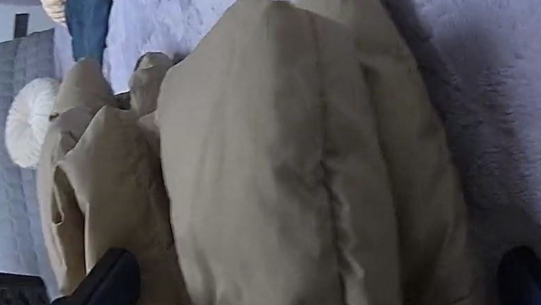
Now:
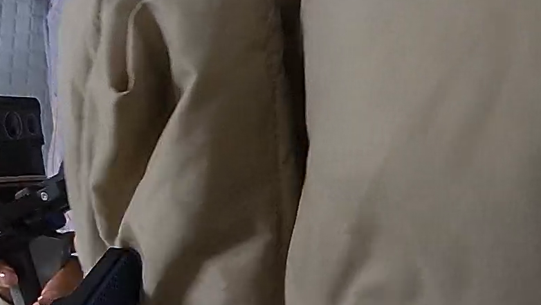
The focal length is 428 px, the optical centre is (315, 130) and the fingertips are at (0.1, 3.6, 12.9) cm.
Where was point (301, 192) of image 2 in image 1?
[178, 262]
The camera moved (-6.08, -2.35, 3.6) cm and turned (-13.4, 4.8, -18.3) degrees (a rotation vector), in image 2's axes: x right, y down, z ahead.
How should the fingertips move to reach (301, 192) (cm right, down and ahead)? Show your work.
In image 1: (178, 262)
Lens distortion: significant, but it mostly cancels in the depth
Corrected for the turn = (178, 262) rotated by (13.4, -4.8, 18.3) degrees = (124, 107)
Shift in x = 124 - 301 = -177 px
Pixels from centre = 124 - 315 = -191 px
Depth = (focal length * move right - pixels from centre * move ahead) / shift = (428 * (-6.08) - (-191) * 3.6) / (-177) = (-2602.24 - (-687.6)) / (-177) = -1914.64 / (-177) = 10.8 cm
Right of the camera = (x - centre x) * depth / focal length = (301 - 315) * 10.8 / 428 = -0.4 cm
Down from the camera = (y - centre y) * depth / focal length = (192 - 130) * 10.8 / 428 = 1.6 cm
From the fingertips = (right, down, depth) - fingertips = (-0.4, 1.6, 10.8) - (0.1, 3.6, 12.9) = (-0.5, -2.0, -2.1) cm
Is that point where the fingertips would close? no
